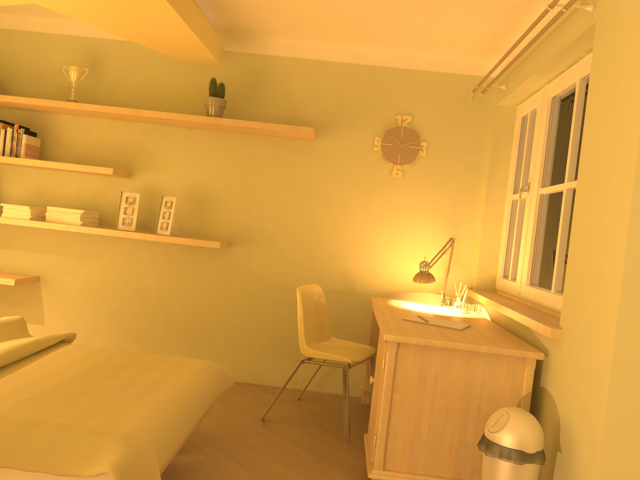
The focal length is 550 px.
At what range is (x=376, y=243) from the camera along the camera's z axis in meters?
3.85

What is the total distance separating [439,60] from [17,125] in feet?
9.52

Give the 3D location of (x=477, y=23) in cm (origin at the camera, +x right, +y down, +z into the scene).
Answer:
(90, -124, 316)

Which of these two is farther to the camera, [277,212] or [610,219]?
[277,212]

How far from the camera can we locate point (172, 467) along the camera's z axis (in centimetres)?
247

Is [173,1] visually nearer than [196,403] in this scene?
No

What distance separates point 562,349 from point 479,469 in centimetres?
64

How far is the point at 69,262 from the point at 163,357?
1660mm

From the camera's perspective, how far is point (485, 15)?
304 centimetres

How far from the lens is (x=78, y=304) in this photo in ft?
13.0

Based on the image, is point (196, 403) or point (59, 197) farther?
point (59, 197)

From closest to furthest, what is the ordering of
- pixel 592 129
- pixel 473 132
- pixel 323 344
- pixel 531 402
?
1. pixel 592 129
2. pixel 531 402
3. pixel 323 344
4. pixel 473 132

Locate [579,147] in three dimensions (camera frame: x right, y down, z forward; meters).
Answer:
(1.25, -0.45, 2.67)

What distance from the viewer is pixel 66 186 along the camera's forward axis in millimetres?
3943

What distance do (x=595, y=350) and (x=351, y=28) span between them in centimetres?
241

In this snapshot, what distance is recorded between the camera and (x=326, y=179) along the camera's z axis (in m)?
3.86

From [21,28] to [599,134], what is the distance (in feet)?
12.6

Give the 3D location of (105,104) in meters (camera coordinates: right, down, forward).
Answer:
(-1.51, -0.96, 3.92)

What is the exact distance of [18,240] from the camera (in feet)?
13.0

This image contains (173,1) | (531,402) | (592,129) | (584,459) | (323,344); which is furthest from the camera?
(323,344)

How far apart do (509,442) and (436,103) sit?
246cm

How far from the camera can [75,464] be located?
5.46 ft

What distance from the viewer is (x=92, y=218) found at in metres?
3.78
